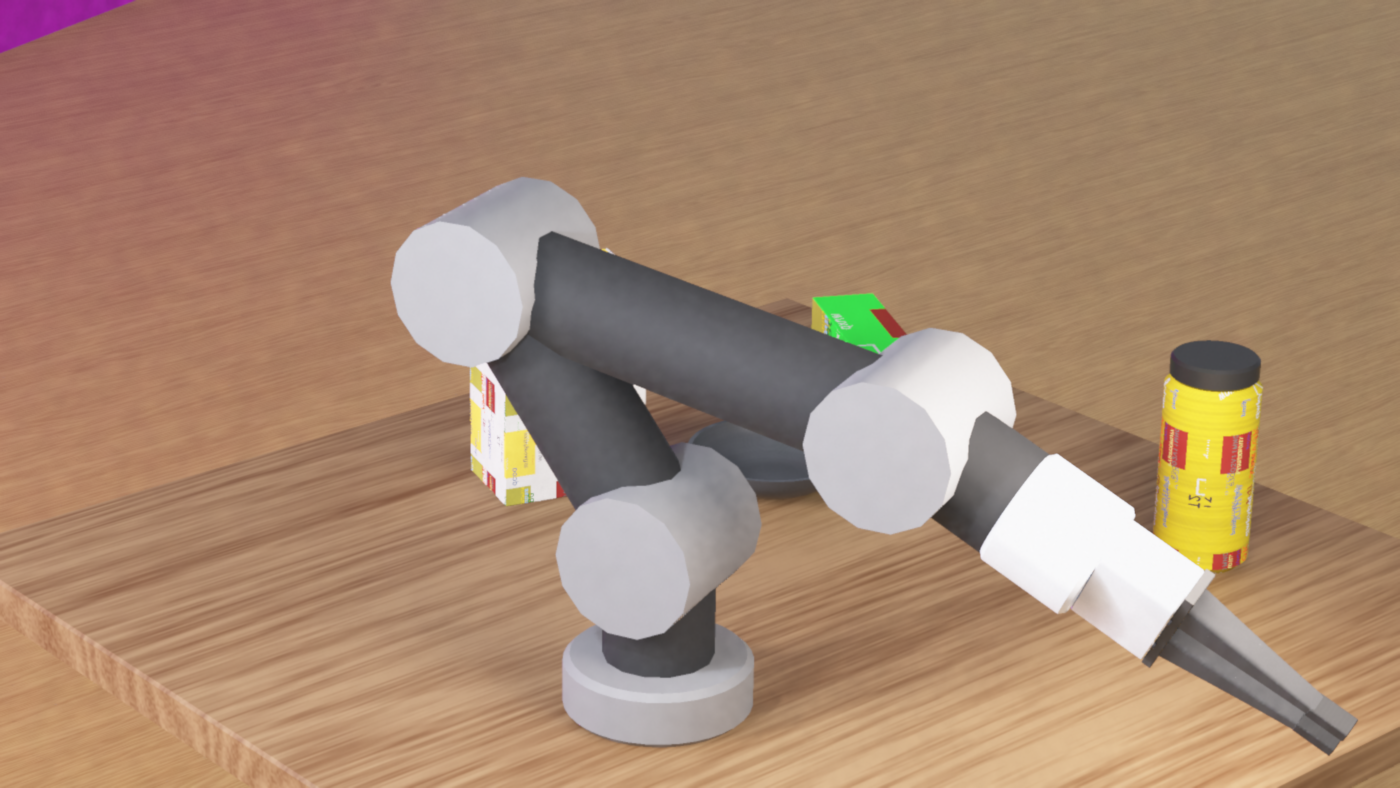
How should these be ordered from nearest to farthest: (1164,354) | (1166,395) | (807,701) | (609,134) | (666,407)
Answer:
(807,701) → (1166,395) → (666,407) → (1164,354) → (609,134)

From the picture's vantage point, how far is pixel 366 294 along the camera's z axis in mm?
4798

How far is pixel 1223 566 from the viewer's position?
2.029 meters

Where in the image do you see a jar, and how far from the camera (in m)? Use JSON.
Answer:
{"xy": [1208, 453], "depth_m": 1.998}

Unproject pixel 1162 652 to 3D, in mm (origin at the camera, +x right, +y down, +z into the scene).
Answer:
(251, 140, 1691)

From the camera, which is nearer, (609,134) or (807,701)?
(807,701)

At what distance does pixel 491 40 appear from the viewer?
6.155m

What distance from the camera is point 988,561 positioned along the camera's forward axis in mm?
1682

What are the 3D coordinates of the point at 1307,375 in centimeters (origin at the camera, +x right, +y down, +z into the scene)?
(88.7, -2.7, 454.3)

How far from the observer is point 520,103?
5757 millimetres

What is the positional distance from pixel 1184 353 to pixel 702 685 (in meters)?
0.420

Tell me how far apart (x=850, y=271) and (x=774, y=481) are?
2849 millimetres

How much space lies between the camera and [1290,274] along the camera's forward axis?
4.950 m

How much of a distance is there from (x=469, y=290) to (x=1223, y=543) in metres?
0.561

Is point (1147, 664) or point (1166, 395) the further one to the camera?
point (1166, 395)

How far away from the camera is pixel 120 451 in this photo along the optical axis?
13.823 ft

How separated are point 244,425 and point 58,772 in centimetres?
99.0

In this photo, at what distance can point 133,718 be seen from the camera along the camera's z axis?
3506 mm
